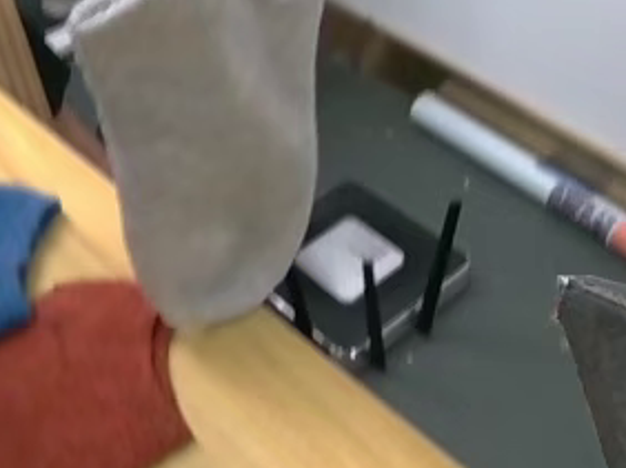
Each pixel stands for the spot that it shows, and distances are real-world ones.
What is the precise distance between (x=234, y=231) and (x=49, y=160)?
14.8 cm

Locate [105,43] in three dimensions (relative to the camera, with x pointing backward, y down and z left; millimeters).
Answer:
(-262, -59, 64)

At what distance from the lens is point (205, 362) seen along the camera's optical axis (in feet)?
1.183

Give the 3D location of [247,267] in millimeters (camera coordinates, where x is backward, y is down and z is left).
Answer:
(-364, 14, 28)

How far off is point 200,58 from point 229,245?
0.094 m

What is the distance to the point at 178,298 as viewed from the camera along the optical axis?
1.168ft

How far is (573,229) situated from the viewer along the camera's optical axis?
130.8 cm

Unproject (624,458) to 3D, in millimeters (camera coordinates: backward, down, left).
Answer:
(-95, 23, -32)

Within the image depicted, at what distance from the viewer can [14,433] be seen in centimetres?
33.1

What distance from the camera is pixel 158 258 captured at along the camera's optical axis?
1.110ft

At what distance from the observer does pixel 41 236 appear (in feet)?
1.324

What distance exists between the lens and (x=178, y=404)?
0.346m

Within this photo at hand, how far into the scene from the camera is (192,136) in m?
0.304

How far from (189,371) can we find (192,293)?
0.032m

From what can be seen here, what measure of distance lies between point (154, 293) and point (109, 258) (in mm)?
57

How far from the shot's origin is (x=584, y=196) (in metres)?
1.285
